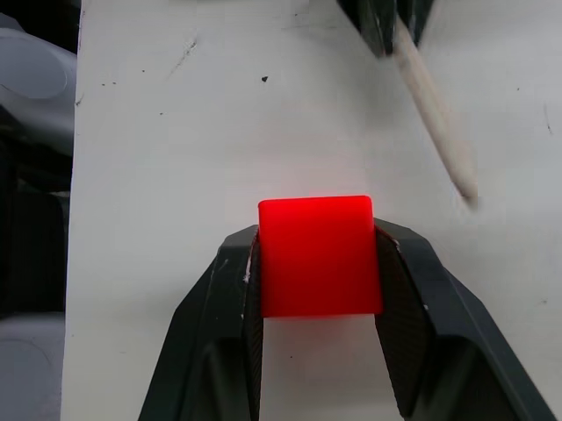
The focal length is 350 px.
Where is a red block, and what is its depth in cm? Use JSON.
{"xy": [317, 240], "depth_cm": 8.4}
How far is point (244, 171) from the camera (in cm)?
11.6
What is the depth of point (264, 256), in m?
0.084
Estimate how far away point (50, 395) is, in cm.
21.5
